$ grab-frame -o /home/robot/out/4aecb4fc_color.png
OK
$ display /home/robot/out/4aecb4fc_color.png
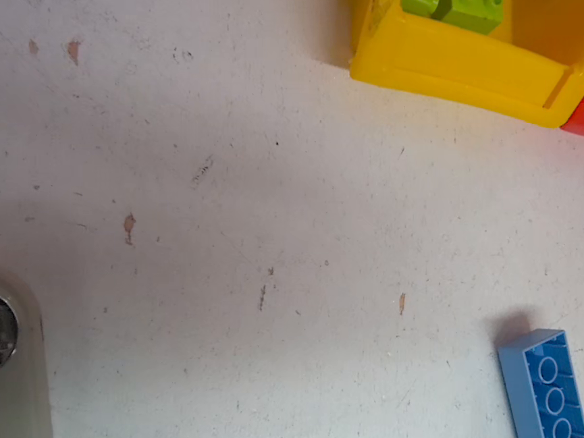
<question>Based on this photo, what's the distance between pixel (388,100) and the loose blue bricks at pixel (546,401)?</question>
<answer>16.4 centimetres</answer>
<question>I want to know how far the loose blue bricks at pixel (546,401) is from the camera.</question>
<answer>20.4 centimetres</answer>
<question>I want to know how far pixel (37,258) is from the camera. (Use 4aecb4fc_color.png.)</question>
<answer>18.2 centimetres</answer>
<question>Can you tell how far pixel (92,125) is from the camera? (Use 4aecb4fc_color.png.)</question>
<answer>19.4 centimetres</answer>
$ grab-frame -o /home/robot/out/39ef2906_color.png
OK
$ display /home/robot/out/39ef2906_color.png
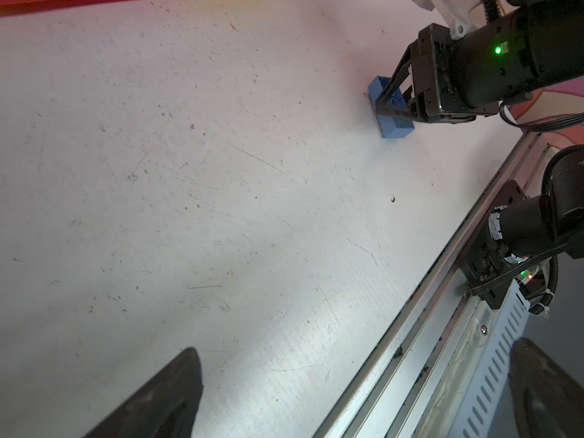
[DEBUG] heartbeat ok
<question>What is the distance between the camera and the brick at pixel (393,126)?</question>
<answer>29.3 centimetres</answer>
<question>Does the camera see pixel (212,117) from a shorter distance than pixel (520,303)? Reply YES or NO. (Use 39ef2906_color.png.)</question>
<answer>YES</answer>
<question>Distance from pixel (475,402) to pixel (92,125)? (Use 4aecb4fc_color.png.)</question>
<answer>20.9 centimetres</answer>
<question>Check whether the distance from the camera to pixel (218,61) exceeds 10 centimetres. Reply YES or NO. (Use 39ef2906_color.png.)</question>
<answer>YES</answer>
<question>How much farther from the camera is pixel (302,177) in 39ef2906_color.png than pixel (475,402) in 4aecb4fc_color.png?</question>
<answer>4.0 centimetres</answer>
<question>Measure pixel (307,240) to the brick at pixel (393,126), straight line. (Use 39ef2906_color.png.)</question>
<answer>15.5 centimetres</answer>
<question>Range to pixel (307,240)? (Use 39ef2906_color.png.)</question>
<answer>24.3 centimetres</answer>
